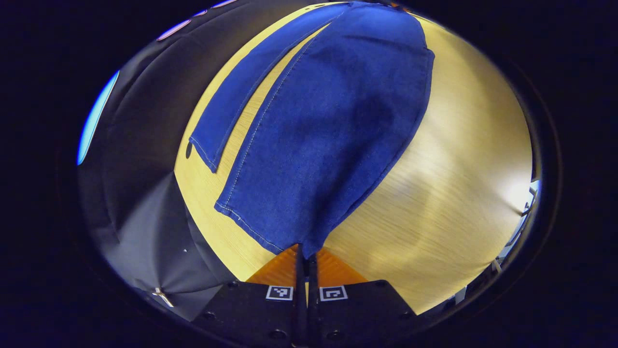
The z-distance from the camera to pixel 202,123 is 30.8 cm.
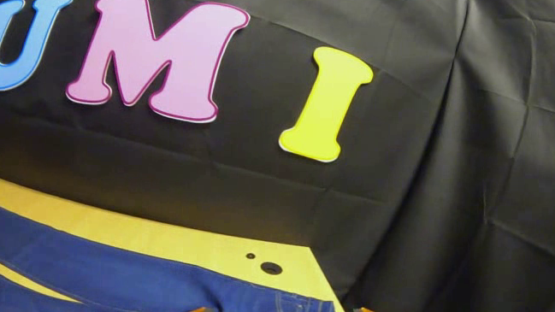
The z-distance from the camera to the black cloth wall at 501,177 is 59.5 cm.
